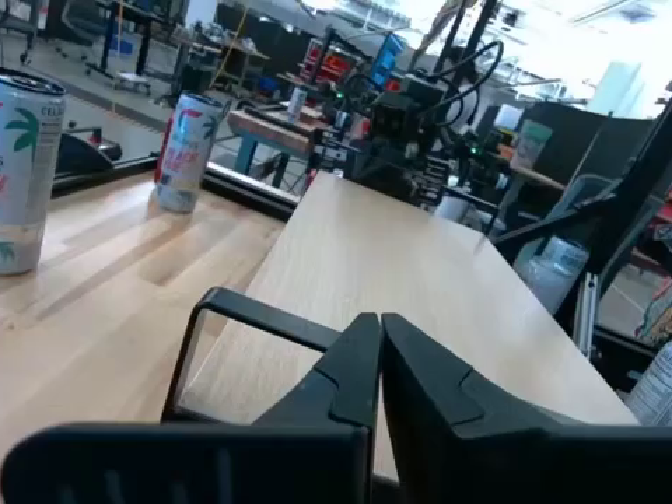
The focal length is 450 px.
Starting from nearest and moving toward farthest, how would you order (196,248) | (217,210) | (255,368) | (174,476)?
(174,476) → (255,368) → (196,248) → (217,210)

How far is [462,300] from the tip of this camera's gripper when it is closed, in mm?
183

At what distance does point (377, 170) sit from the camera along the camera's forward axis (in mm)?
540

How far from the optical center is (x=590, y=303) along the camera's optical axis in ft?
2.30

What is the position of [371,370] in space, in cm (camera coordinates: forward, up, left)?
(7.4, -1.9, -0.6)

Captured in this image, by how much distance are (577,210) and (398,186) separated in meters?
0.36

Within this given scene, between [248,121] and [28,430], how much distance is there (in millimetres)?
1610

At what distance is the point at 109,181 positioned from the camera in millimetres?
623

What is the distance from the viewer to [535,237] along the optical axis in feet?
2.48

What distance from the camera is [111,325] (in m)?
0.36

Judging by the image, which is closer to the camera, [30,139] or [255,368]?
[255,368]

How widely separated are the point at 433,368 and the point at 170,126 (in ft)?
1.97

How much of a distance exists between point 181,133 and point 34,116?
26.0 cm

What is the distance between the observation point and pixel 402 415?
81 mm

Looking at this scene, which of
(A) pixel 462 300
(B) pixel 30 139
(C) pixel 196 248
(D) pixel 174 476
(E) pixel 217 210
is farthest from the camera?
(E) pixel 217 210

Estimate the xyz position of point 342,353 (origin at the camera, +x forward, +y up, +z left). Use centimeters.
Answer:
(8.1, -1.8, -0.1)

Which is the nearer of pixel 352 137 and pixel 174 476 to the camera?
pixel 174 476

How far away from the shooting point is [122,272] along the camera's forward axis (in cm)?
43.1

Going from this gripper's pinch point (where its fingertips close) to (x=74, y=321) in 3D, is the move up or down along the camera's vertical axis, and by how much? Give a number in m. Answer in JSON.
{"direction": "down", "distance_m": 0.033}

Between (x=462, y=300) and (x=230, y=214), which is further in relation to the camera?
(x=230, y=214)

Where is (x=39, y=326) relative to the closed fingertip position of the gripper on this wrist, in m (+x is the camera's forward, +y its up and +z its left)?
(0.222, -0.035, 0.228)

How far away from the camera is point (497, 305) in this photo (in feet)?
0.96

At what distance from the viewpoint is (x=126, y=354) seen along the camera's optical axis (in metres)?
0.34

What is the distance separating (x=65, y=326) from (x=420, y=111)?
1.431 feet

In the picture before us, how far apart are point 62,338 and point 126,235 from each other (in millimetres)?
190

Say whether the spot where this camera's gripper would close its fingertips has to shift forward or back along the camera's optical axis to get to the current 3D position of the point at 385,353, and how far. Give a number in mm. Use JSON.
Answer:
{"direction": "back", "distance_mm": 21}

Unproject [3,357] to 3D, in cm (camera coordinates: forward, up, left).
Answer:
(29.4, -6.9, 21.6)
